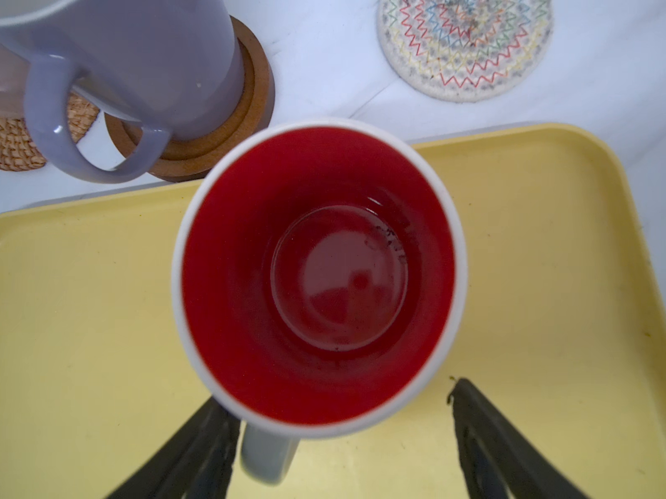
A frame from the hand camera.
Length of the straight line joining the surface at x=174, y=86 and the lilac cup near x=150, y=56? A rough figure will do.
My estimate is 2 cm.

Need the closer of the surface at x=448, y=308 and the surface at x=257, y=303 to the camera.
The surface at x=448, y=308, it seems.

I need to know: is the lilac cup near x=150, y=56 over 5.2 cm from the camera?
yes

From this vantage point, how far off is the surface at x=631, y=475? A rough figure will do.
13 cm, roughly.

In the actual world, the surface at x=631, y=475 is how far from the surface at x=448, y=308? A rough figure will do.
My estimate is 15 cm.

Range to the surface at x=242, y=30? A rough figure will do.
Estimated at 18 cm.

Can you tell me whether the surface at x=351, y=126 or the surface at x=174, y=86 is closer to the camera?
The surface at x=351, y=126, I think.

What's the depth to the surface at x=162, y=31? A rough figure will do.
The camera is 11 cm from the surface at x=162, y=31.

